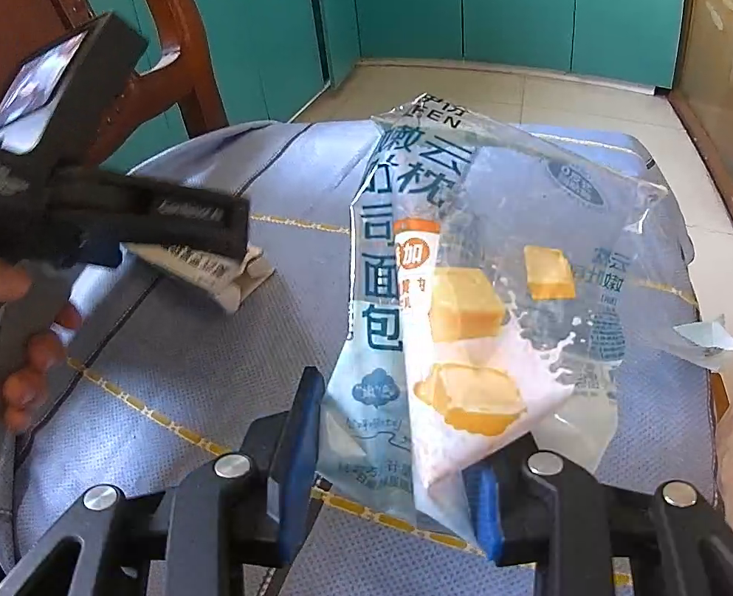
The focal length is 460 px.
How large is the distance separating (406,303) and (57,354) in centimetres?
14.8

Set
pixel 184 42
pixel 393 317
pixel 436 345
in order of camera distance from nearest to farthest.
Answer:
1. pixel 436 345
2. pixel 393 317
3. pixel 184 42

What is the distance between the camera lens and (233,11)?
91.7 cm

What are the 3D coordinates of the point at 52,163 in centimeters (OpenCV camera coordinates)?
(-10.8, -4.3, 12.4)

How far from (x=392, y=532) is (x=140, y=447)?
0.124 m

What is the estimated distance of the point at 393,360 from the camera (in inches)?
4.43

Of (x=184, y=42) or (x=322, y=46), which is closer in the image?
(x=184, y=42)

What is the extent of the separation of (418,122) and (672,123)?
1.604 m

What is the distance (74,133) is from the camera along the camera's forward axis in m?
0.132

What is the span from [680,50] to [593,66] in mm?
366

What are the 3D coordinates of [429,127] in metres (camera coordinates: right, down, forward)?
(0.018, -0.048, 0.122)

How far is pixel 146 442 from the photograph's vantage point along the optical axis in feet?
0.638

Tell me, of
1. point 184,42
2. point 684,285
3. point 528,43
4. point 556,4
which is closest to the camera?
point 684,285

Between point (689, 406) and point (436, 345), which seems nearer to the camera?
point (436, 345)

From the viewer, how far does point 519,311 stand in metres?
0.097

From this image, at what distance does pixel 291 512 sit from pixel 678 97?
6.030 feet

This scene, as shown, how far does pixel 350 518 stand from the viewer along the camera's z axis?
16.3 centimetres

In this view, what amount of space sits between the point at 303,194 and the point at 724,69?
52.80 inches

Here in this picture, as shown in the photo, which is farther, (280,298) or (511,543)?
(280,298)

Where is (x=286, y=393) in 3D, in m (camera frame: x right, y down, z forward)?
(-0.038, 0.045, 0.209)

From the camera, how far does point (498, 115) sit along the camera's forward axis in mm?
1297

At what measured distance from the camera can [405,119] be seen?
123mm

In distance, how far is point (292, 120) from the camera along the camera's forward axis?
134.5 centimetres
